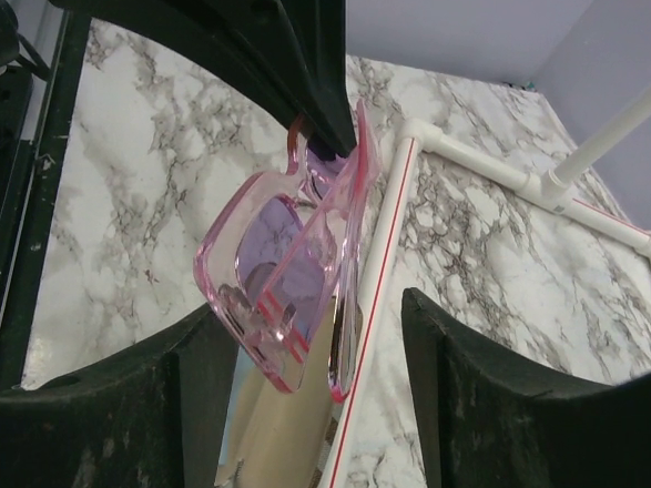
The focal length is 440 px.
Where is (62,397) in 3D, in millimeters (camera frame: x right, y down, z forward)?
(-36, 21, 60)

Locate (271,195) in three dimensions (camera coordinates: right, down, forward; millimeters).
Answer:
(-16, -14, 127)

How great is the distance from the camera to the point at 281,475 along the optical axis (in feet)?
0.907

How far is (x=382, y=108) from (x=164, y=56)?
27.5 cm

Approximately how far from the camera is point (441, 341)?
95 mm

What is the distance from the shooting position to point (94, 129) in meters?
0.417

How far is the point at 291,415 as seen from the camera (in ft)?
1.041

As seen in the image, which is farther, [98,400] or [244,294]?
[244,294]

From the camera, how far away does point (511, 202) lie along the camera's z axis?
1.812ft

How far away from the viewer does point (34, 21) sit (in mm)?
471

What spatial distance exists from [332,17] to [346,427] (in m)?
0.256

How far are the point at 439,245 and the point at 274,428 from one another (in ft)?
0.849

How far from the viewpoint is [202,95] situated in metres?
0.486

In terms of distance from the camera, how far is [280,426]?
31.4 cm

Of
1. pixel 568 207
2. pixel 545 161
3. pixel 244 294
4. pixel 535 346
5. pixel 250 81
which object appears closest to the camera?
pixel 244 294

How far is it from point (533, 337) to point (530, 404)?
1.453 ft

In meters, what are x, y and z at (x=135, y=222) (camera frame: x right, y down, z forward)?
(-0.162, -0.019, 0.375)

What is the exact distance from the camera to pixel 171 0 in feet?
0.401

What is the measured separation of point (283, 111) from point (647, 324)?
0.543 m

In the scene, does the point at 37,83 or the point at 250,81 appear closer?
the point at 250,81

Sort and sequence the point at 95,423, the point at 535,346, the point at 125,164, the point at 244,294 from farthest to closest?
the point at 535,346
the point at 125,164
the point at 244,294
the point at 95,423

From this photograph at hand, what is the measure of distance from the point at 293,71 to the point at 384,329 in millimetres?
283

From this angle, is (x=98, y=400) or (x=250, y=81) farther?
(x=250, y=81)
